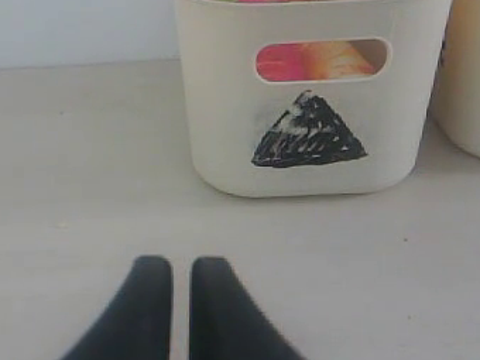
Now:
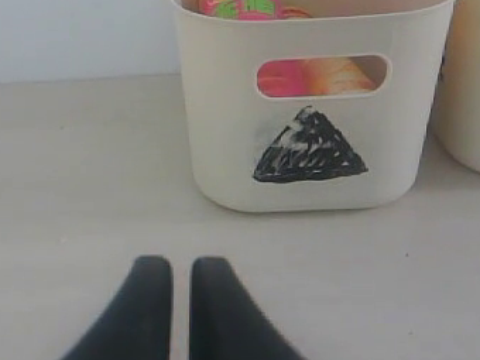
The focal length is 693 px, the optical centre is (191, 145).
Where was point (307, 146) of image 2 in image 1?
[306, 130]
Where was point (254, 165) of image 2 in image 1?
[254, 150]
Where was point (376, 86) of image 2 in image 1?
[376, 71]
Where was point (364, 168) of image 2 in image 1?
[364, 153]
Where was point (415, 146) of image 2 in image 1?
[415, 130]
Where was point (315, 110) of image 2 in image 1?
[314, 95]
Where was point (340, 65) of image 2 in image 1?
[340, 49]
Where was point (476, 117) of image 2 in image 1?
[476, 102]
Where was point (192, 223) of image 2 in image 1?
[191, 208]
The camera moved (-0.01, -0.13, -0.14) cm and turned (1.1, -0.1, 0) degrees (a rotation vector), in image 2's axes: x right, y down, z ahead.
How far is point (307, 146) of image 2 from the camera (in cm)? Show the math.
In image 1: (306, 130)
Lens distortion: small
With the camera's turn undone = (306, 130) rotated by (-1.1, 0.1, 0) degrees = (307, 143)
Shift in y = 143 - 146 = -3 px, too small to triangulate
Depth by eye ≈ 45.6 cm
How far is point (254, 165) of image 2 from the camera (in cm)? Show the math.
In image 1: (254, 150)
Lens distortion: small
With the camera's turn undone = (254, 150) rotated by (-1.1, 0.1, 0) degrees = (255, 163)
Shift in y = 163 - 165 = -2 px, too small to triangulate
Depth by eye ≈ 46.4 cm
